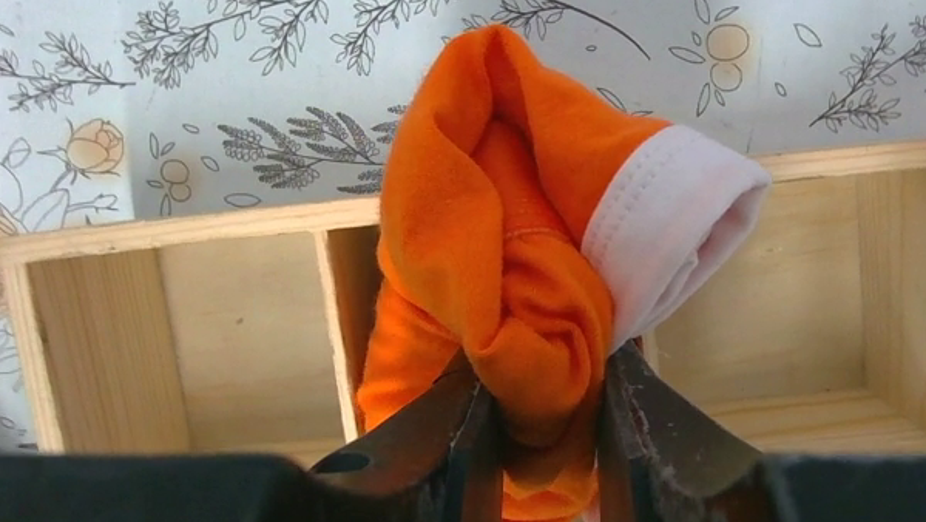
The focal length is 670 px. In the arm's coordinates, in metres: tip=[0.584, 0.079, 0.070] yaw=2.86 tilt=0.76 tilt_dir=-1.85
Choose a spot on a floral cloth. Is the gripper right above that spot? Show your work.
Floral cloth: pixel (175, 31)
Going straight down, the gripper lands at: (556, 287)
Error right in the image ~ -0.116 m
Error up in the image ~ 0.080 m
Image right, in the arm's axes = (cos(yaw), sin(yaw)) = (cos(2.86), sin(2.86)) = (-0.961, 0.278)
Image up, in the arm's axes = (-sin(yaw), cos(yaw)) = (-0.278, -0.961)
Move = error right * image right + error up * image up = -0.116 * (-0.961, 0.278) + 0.080 * (-0.278, -0.961) = (0.089, -0.109) m
New position = tip + move = (0.584, 0.079) + (0.089, -0.109) = (0.673, -0.030) m
Length of the move = sqrt(0.089**2 + (-0.109)**2) = 0.141 m
Lined up (within 0.02 m)? 0.141 >= 0.02, so no
